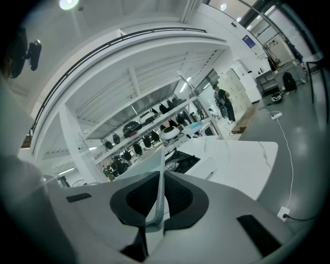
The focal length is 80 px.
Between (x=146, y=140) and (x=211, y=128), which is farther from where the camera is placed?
(x=211, y=128)

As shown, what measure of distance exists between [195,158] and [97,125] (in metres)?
1.279

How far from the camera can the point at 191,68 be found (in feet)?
9.546

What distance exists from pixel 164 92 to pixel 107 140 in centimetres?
156.8

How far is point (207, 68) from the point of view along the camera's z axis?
3069mm

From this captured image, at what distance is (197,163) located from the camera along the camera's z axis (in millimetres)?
258

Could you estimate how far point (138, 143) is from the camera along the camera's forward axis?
5.234ft

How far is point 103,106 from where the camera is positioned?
1.958m

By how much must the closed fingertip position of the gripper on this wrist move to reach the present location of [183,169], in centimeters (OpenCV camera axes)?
(8.3, 9.3, 17.3)

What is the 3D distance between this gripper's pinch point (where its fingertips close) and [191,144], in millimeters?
608

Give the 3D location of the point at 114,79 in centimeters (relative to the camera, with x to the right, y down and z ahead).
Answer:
(-119.0, -126.4, 146.2)

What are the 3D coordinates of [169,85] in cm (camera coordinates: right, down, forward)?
(9.7, -79.9, 119.9)

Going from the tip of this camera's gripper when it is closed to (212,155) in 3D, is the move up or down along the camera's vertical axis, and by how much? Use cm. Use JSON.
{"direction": "down", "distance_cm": 7.0}

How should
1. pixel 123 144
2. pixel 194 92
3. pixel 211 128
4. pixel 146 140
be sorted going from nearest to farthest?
pixel 123 144, pixel 194 92, pixel 146 140, pixel 211 128

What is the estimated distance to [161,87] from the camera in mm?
1113

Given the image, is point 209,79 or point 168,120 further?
point 209,79

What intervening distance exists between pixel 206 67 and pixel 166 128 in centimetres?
433.4

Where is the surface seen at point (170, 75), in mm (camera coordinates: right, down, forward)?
(244, -2210, 2653)

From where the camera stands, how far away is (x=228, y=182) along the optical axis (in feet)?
0.592

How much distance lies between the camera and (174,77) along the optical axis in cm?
289.1

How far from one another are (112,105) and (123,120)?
1.343 meters

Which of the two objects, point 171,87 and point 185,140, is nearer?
point 185,140

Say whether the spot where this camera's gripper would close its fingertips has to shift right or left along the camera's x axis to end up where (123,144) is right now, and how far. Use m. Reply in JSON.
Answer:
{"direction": "left", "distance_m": 0.541}

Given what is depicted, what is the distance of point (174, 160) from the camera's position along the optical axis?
391mm

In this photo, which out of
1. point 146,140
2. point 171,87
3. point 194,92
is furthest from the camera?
point 146,140

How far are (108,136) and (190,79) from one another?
12.446 feet

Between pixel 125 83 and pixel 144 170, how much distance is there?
7.803 feet
